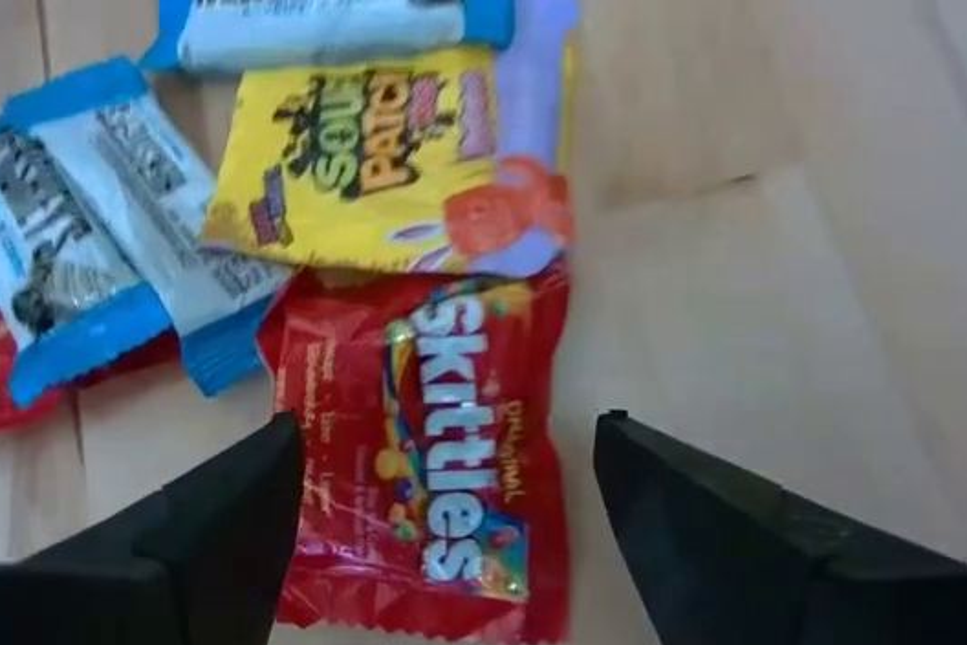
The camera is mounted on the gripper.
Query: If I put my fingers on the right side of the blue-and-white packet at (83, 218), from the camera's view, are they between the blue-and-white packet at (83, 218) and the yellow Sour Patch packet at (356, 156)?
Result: yes
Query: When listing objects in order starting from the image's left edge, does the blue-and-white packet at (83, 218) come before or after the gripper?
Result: before
